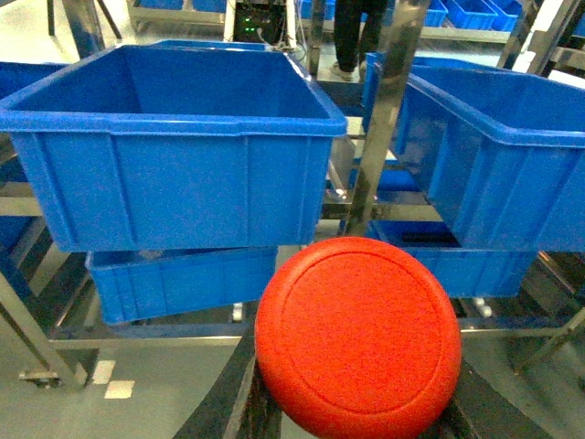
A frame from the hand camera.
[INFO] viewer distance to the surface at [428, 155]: 0.613 meters
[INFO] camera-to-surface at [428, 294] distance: 0.072 meters
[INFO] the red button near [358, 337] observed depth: 0.067 meters
